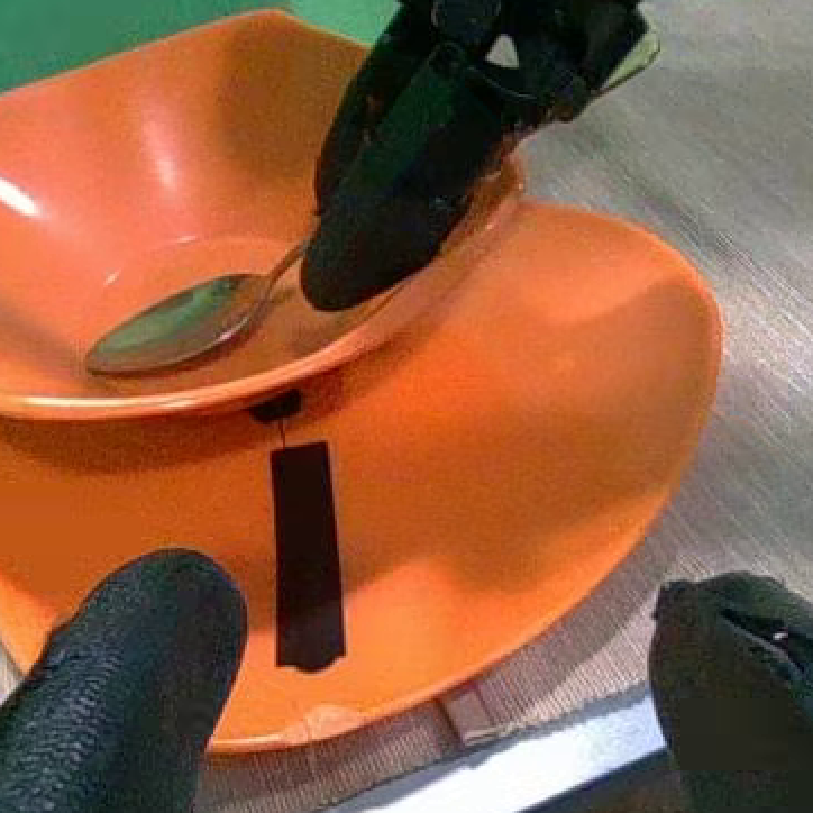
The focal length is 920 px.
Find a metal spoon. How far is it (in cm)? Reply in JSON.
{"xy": [214, 311], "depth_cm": 29.6}
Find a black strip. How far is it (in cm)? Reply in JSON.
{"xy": [304, 508], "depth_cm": 25.2}
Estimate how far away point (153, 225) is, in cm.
32.9
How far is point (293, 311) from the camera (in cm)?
28.7
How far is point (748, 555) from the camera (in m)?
0.230
